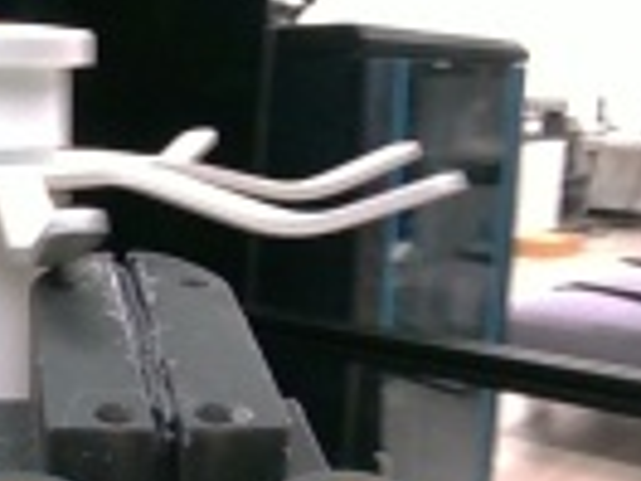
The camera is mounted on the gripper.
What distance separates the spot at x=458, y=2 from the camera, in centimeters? 501.6 centimeters.
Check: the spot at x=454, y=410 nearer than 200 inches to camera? Yes.
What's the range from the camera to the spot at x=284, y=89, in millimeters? 1460 millimeters.
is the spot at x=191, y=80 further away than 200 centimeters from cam No.
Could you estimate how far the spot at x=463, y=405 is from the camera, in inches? 76.5 inches.
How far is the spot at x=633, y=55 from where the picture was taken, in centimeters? 475.2 centimeters.
